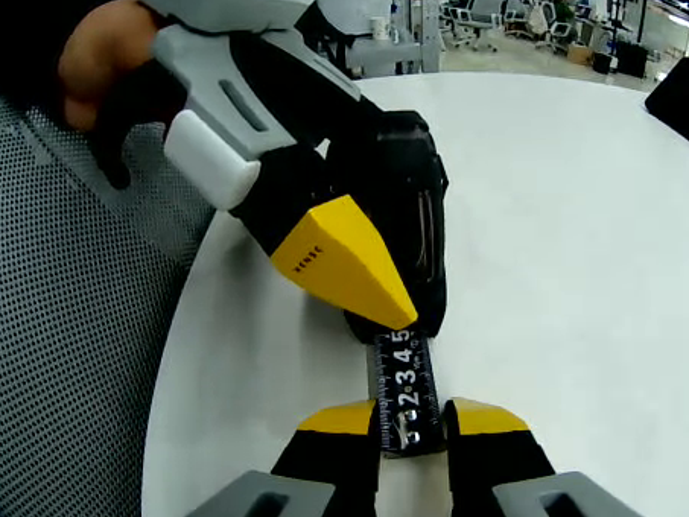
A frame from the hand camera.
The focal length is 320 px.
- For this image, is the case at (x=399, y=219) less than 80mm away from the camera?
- No.
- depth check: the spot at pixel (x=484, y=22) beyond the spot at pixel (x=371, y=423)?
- Yes.
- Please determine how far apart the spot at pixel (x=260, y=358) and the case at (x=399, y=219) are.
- 99mm.
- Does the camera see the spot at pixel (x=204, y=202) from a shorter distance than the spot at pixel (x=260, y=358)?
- No.
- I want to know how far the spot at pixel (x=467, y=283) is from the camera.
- 162mm.
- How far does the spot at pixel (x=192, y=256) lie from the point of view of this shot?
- 241mm.
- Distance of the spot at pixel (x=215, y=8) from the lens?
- 83mm.
